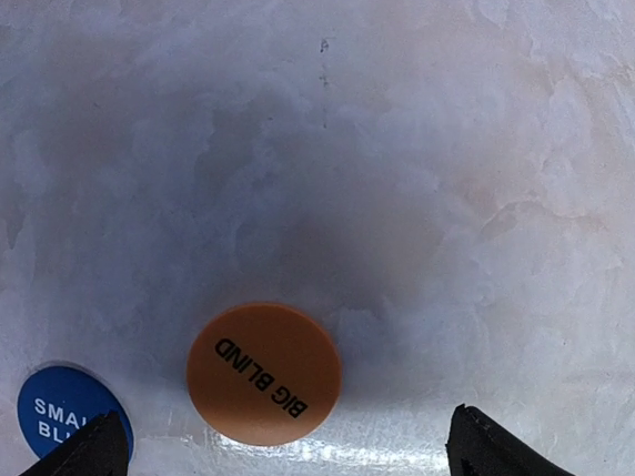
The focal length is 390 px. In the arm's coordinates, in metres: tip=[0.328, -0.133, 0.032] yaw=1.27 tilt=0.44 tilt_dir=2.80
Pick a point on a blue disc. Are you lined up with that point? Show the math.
Blue disc: pixel (67, 409)
Spot straight below the gripper: (283, 404)
Error right in the image ≈ -0.077 m
Error up in the image ≈ -0.007 m
Image right, in the arm's axes = (cos(yaw), sin(yaw)) = (cos(1.27), sin(1.27)) = (0.296, 0.955)
Image up, in the arm's axes = (-sin(yaw), cos(yaw)) = (-0.955, 0.296)
Move = error right · image right + error up · image up = -0.077 · (0.296, 0.955) + (-0.007) · (-0.955, 0.296) = (-0.016, -0.076) m
Target = tip + move = (0.328, -0.133) + (-0.016, -0.076) = (0.312, -0.209) m
Distance to move = √((-0.016)² + (-0.076)²) = 0.078 m
Lined up (within 0.02 m)? 0.078 ≥ 0.02, so no
